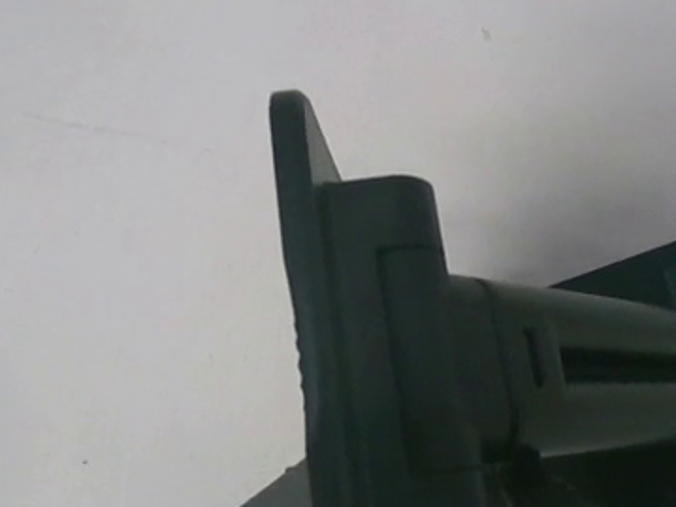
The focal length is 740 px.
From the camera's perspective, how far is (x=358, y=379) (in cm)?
8.3

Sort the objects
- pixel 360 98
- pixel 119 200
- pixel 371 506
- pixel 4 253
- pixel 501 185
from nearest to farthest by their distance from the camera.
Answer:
pixel 371 506, pixel 501 185, pixel 360 98, pixel 119 200, pixel 4 253

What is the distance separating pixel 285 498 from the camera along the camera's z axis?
0.305 ft

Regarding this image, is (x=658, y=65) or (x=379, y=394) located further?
(x=658, y=65)

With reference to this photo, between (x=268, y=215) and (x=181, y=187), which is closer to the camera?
(x=268, y=215)

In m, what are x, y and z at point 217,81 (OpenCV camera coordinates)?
(-0.046, -0.066, 0.300)

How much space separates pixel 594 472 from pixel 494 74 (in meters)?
0.123

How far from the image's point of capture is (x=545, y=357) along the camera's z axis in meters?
0.104

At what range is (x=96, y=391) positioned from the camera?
0.311 meters

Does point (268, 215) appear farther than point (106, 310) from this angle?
No

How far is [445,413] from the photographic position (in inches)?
3.26

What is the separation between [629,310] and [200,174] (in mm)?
202

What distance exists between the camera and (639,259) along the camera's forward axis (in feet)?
0.606

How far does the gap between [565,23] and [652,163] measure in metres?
0.052

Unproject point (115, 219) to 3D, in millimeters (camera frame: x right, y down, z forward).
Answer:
(-92, -13, 322)

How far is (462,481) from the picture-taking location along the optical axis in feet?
0.265

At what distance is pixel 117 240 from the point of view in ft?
1.046

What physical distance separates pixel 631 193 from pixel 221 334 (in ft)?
0.506

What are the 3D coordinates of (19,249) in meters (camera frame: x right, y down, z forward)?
(-0.145, -0.001, 0.357)

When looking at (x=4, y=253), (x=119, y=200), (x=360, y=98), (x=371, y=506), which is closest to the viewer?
(x=371, y=506)

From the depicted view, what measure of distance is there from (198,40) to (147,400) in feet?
0.472

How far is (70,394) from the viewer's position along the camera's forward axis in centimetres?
32.1

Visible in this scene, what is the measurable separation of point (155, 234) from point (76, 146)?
70mm
